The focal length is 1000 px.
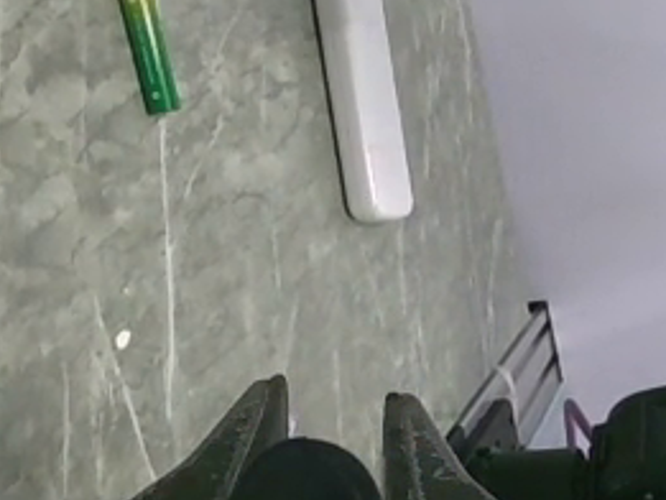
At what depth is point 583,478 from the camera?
0.523m

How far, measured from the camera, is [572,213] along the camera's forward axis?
2.612ft

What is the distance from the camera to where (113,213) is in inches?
12.13

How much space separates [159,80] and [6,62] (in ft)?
0.210

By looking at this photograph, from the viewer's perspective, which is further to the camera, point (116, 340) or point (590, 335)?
point (590, 335)

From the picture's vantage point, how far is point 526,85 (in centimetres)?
78.5

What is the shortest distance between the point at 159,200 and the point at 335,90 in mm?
162

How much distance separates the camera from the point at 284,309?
0.402 meters

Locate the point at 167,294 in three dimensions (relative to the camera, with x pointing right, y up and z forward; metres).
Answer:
(-0.054, -0.015, 0.327)

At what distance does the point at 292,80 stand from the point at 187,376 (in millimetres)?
162

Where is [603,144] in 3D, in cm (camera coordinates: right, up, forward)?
(21.1, 8.2, 77.5)

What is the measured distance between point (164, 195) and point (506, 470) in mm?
290

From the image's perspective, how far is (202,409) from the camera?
1.101ft

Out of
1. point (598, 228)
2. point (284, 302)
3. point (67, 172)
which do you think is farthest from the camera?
point (598, 228)

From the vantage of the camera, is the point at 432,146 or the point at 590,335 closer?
the point at 432,146

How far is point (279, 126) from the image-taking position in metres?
0.422

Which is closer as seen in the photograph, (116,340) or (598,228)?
(116,340)

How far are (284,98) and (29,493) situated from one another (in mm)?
224

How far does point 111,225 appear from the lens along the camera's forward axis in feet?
1.003

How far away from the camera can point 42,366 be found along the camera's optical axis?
0.269 m

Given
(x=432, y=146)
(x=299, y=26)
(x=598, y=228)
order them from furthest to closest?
(x=598, y=228) > (x=432, y=146) > (x=299, y=26)

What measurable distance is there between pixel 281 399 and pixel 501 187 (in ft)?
2.092

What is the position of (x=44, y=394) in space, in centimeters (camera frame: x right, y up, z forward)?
(-7.6, -3.8, 26.7)
